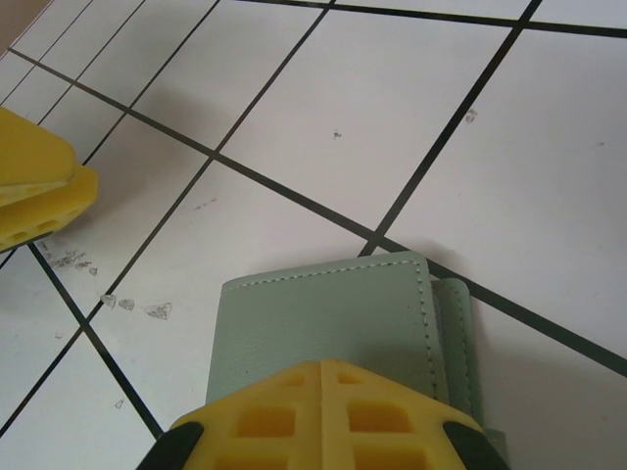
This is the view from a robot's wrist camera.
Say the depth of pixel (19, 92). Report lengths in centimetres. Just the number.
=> 34.9
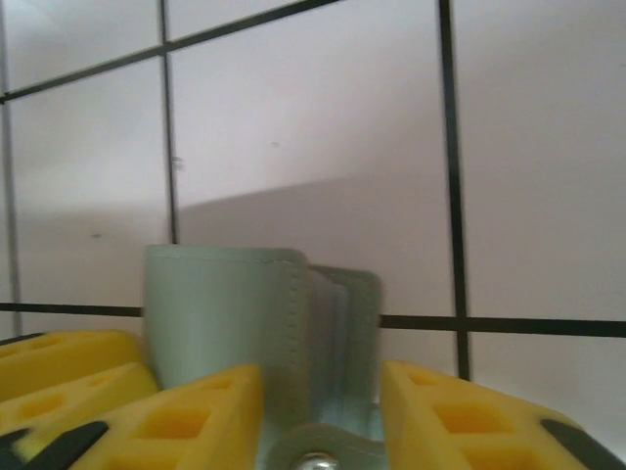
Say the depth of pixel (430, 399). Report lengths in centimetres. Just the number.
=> 7.1
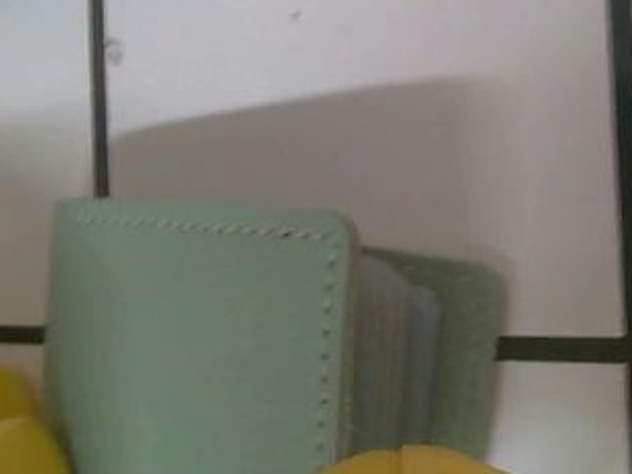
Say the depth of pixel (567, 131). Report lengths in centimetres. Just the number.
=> 12.0
